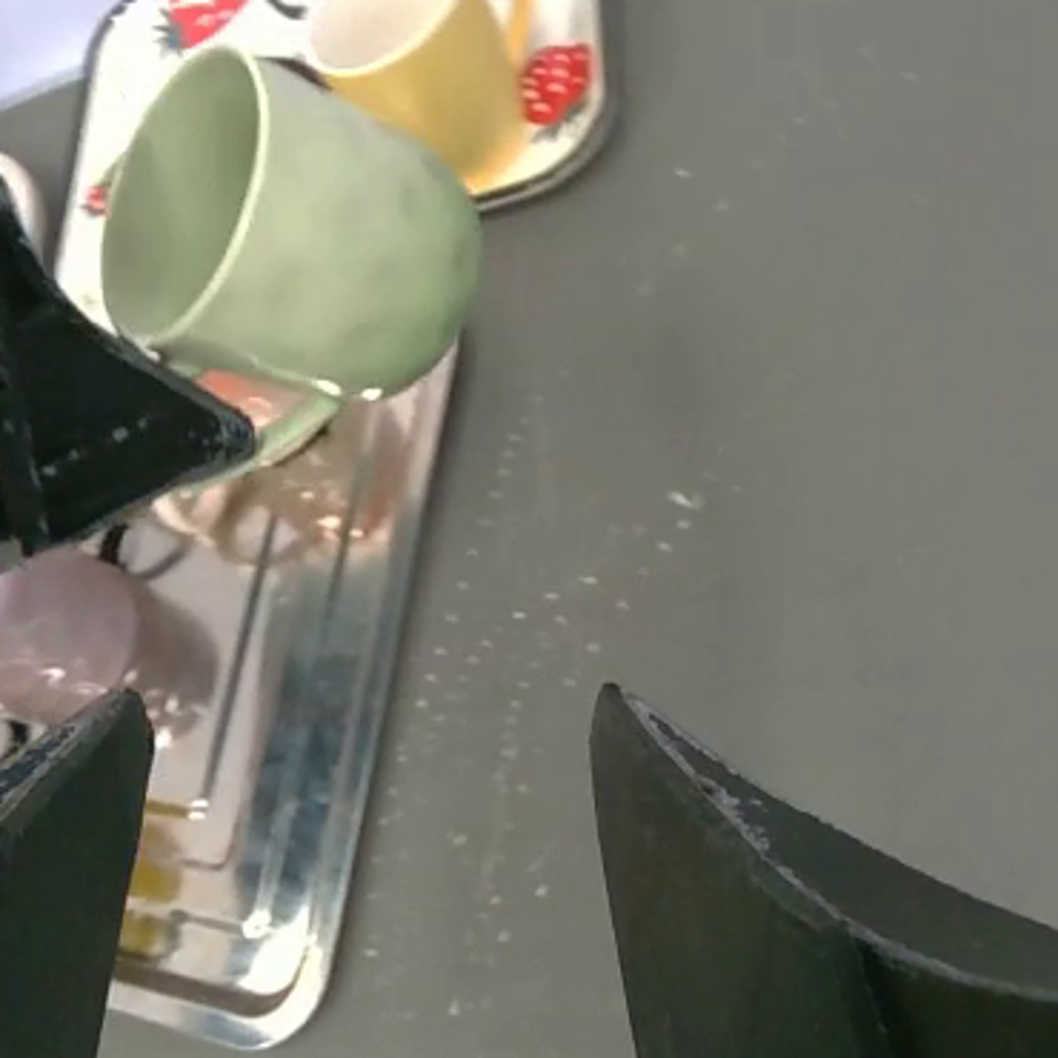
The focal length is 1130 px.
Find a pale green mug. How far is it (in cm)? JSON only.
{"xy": [293, 244], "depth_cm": 29.8}
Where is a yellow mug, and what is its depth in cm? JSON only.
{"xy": [407, 38], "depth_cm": 49.6}
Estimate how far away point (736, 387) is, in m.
0.463
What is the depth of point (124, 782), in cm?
13.4
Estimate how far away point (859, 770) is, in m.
0.389
